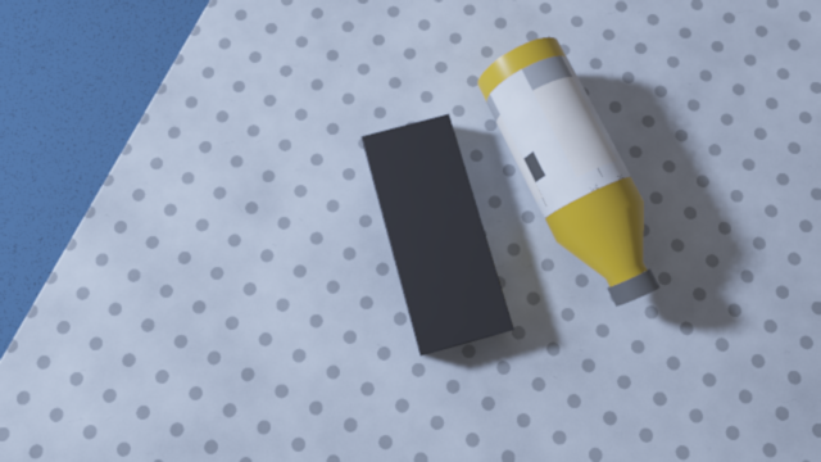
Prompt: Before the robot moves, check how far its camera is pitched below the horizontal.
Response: 79 deg

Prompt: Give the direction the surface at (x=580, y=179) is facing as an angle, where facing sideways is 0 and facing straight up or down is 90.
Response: 73 deg

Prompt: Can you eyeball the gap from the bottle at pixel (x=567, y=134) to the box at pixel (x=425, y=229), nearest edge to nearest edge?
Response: 2.7 centimetres

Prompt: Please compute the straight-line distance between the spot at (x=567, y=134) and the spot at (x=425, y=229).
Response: 11.0 centimetres

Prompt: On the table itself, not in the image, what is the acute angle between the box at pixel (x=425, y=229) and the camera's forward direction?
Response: 16 deg

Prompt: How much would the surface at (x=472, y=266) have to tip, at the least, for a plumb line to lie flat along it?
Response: 90 deg

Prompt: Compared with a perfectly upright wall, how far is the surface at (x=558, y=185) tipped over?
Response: 47 deg

